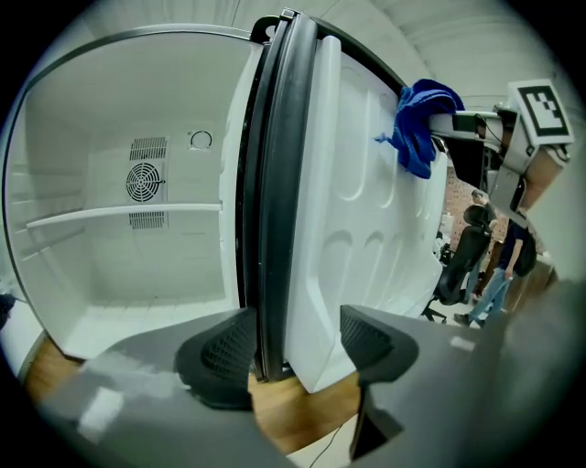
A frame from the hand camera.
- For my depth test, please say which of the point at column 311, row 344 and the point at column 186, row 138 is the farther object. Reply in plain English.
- The point at column 186, row 138, I'd say.
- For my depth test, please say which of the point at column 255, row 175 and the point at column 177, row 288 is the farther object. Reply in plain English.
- The point at column 177, row 288, I'd say.
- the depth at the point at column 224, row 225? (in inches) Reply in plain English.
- Somewhere near 4.9 inches.
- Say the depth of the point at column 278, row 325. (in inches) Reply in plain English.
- 4.8 inches from the camera.
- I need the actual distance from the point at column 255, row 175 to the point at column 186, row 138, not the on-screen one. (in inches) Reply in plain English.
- My estimate is 11.3 inches.
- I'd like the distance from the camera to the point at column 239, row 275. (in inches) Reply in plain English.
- Its depth is about 5.3 inches.
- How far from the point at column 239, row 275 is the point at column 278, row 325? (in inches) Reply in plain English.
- Straight line: 2.5 inches.
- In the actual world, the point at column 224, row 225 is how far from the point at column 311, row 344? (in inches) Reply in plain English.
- Just about 5.6 inches.
